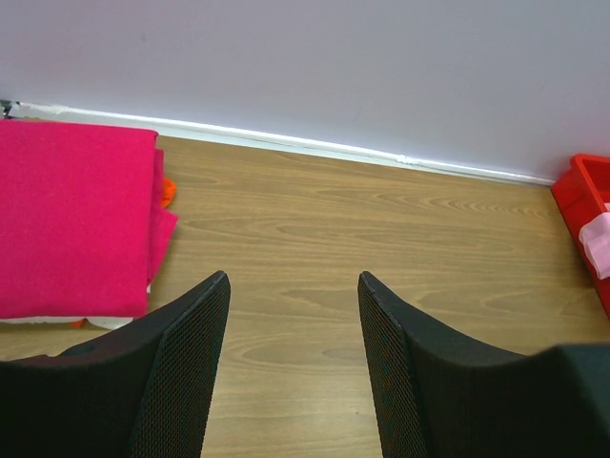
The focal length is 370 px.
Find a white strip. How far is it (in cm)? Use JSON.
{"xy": [286, 141], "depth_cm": 59.7}
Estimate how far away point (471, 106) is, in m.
0.562
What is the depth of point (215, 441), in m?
0.380
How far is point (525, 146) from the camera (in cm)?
64.1
